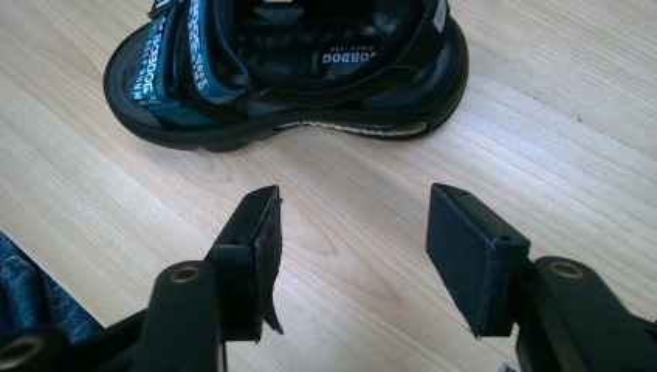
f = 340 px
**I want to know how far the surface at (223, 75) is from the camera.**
~12 centimeters

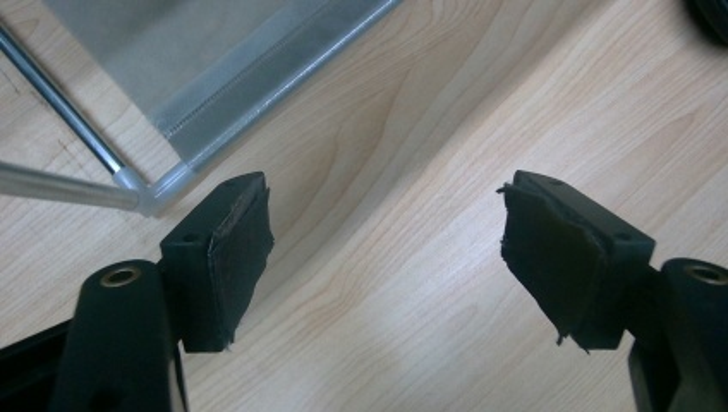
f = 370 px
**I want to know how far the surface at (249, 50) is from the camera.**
~22 centimeters

